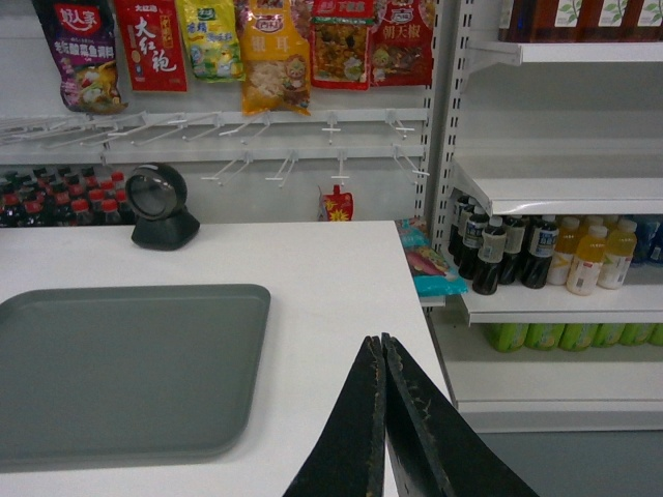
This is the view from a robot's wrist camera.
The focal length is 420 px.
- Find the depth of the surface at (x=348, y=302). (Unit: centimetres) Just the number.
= 54.8
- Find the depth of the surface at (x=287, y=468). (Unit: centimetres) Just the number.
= 34.5
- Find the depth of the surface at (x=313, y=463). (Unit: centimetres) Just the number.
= 6.4
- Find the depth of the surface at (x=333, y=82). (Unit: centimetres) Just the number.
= 102.1
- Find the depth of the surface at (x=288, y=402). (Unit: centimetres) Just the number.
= 40.4
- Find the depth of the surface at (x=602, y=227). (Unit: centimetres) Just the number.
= 100.3
